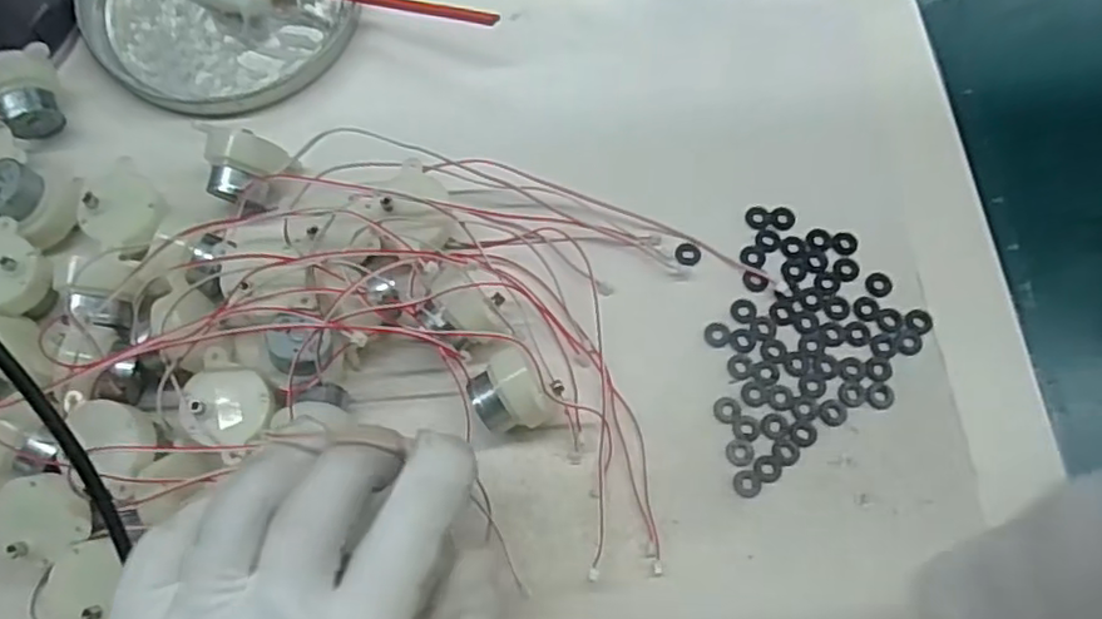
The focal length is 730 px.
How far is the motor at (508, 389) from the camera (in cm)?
27.4
